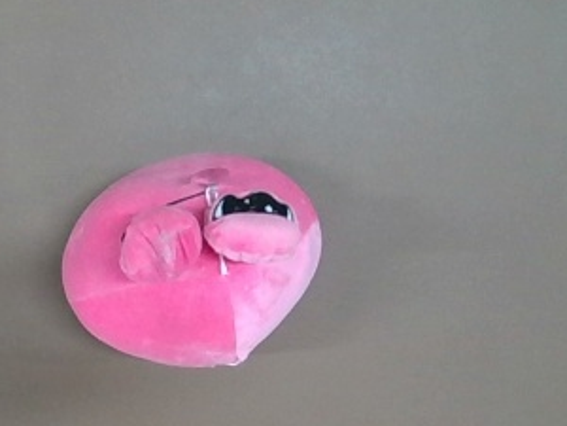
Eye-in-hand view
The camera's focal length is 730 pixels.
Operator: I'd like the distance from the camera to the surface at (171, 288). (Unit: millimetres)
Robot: 458 mm
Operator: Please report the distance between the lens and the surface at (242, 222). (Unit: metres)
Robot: 0.431 m
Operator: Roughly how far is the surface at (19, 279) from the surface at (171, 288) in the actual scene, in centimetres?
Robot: 18.3 cm
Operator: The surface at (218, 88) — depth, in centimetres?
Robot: 58.5 cm
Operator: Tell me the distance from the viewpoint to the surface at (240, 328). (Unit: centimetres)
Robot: 47.1 cm
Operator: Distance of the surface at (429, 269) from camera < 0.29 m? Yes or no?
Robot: no
